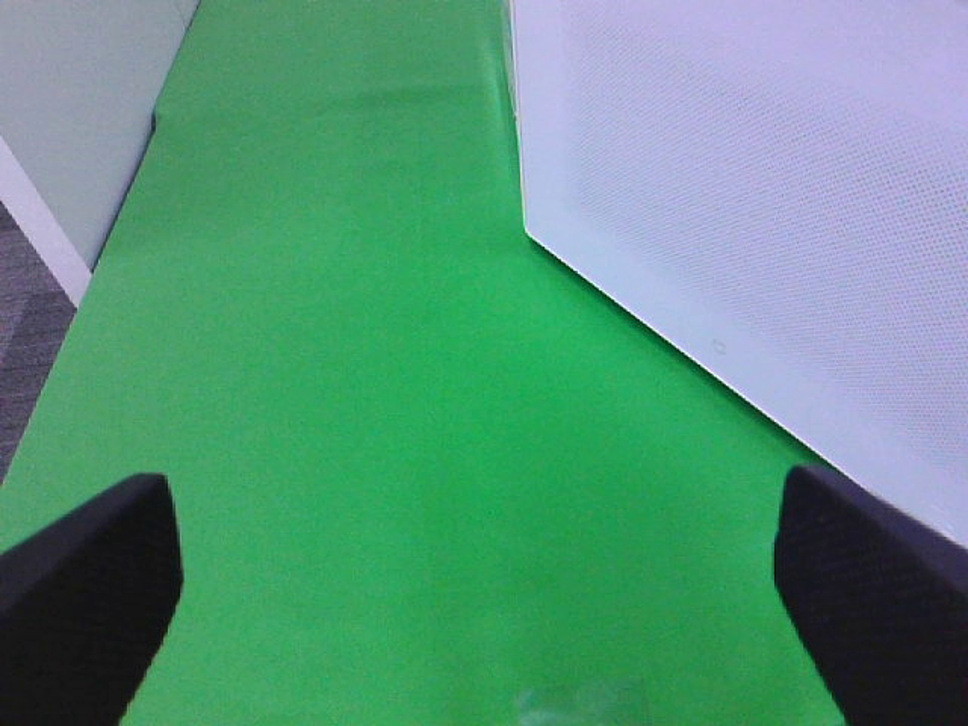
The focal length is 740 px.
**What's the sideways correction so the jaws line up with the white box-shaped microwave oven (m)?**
right by 0.128 m

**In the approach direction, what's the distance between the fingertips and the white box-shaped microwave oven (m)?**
0.250 m

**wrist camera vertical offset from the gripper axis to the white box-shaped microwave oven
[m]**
up by 0.020 m

